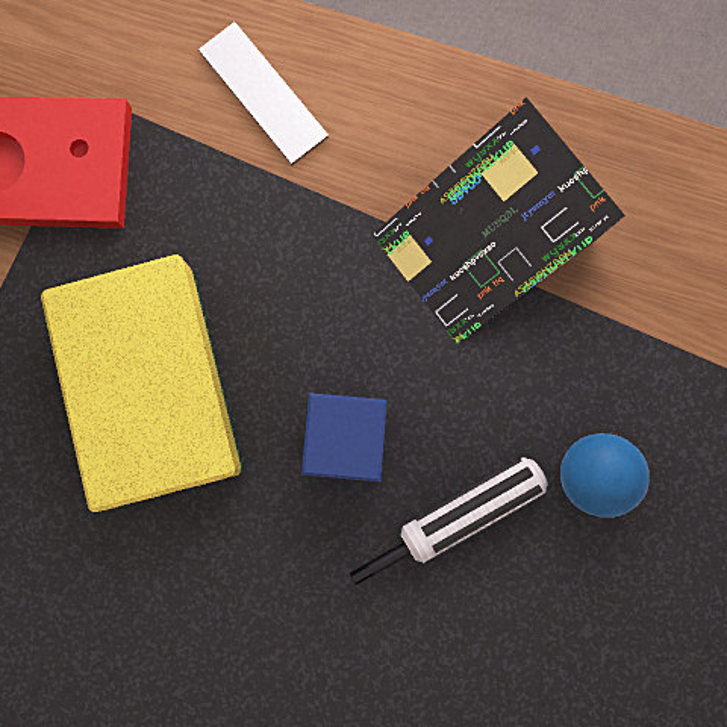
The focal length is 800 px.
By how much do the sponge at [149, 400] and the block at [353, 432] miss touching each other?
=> 1.3 in
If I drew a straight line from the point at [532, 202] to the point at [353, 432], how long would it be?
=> 5.6 in
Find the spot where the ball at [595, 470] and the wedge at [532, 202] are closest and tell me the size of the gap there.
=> 2.9 in
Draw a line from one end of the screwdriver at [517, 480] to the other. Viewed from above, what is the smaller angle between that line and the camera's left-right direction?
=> 30°
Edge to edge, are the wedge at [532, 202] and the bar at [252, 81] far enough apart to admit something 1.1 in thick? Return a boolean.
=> True
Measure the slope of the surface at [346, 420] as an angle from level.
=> 0°
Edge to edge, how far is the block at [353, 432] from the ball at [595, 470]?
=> 3.4 in
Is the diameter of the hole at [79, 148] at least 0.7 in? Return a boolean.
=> False
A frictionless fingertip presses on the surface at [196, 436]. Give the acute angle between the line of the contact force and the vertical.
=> 0°
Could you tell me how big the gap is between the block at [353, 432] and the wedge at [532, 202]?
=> 2.0 in
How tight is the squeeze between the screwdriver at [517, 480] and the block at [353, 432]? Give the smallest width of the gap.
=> 1.0 in
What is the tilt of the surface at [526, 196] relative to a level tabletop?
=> 27°
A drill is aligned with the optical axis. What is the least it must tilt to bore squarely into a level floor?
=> 7°
